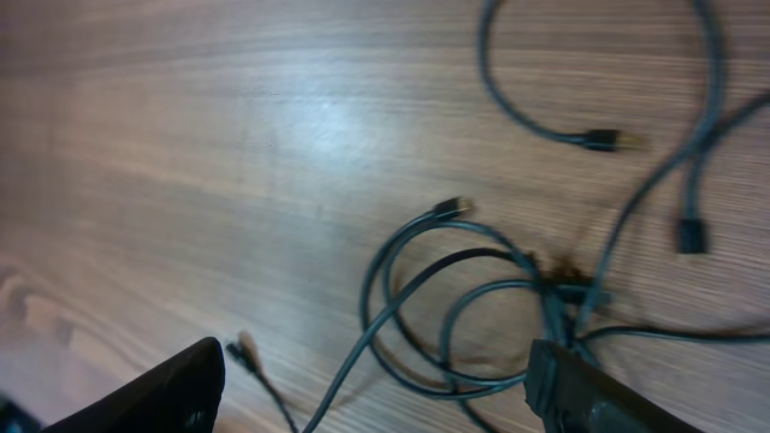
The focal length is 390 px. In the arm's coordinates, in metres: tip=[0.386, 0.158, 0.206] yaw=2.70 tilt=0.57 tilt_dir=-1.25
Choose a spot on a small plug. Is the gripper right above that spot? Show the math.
Small plug: pixel (455, 206)
Going straight down, the gripper lands at: (498, 255)
Offset right in the image ≈ -0.034 m
Offset up in the image ≈ 0.036 m
Image right, in the arm's axes = (cos(yaw), sin(yaw)) = (cos(2.70), sin(2.70)) = (-0.904, 0.427)
Image up, in the arm's axes = (-sin(yaw), cos(yaw)) = (-0.427, -0.904)
Move = offset right × image right + offset up × image up = -0.034 × (-0.904, 0.427) + 0.036 × (-0.427, -0.904) = (0.015, -0.047) m
New position = tip + move = (0.386, 0.158) + (0.015, -0.047) = (0.401, 0.111) m
Distance to move = √(0.015² + (-0.047)²) = 0.049 m
Lined up (within 0.02 m)? 0.049 ≥ 0.02, so no
